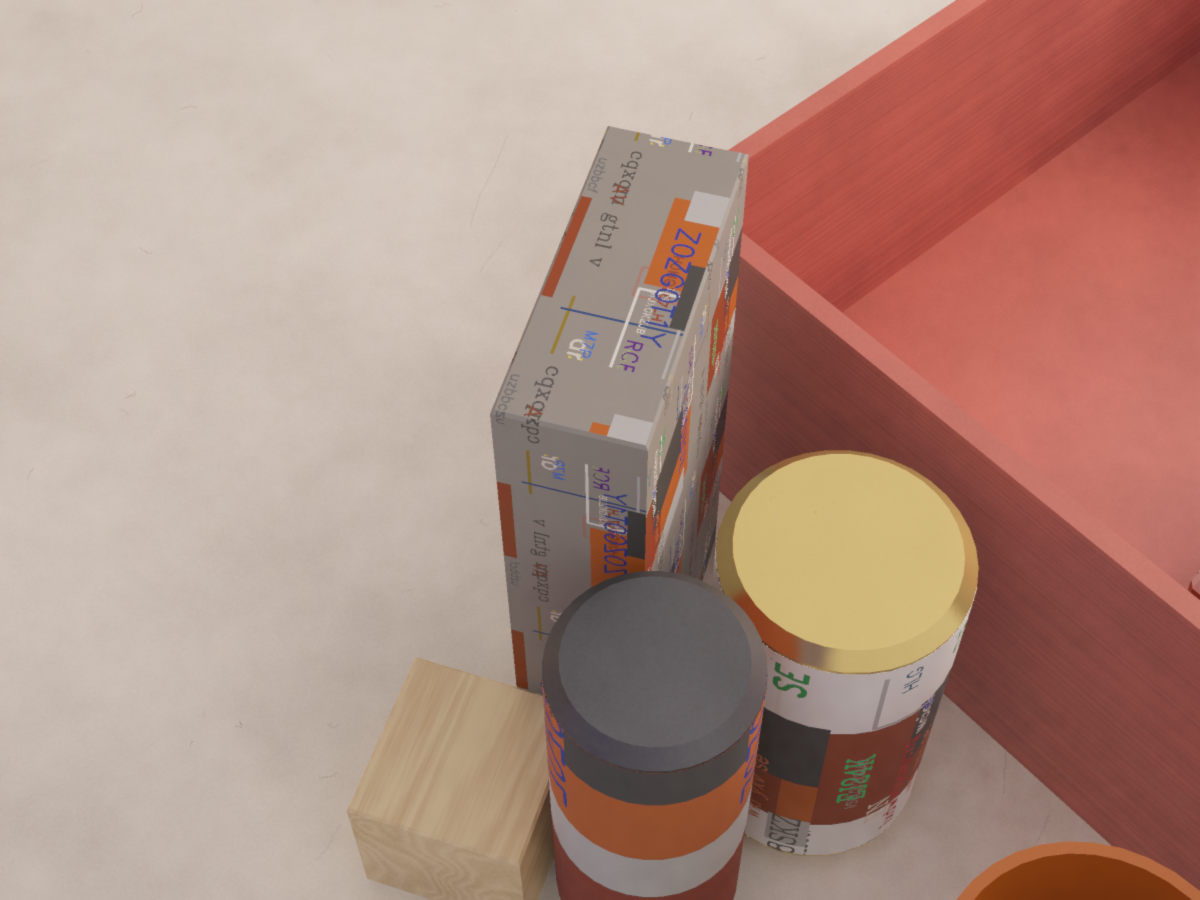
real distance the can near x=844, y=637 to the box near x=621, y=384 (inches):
3.4
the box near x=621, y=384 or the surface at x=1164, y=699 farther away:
surface at x=1164, y=699
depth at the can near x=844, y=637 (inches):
16.8
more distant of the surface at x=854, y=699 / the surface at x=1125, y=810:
surface at x=1125, y=810
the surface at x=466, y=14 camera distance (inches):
29.1
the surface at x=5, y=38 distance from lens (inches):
28.8
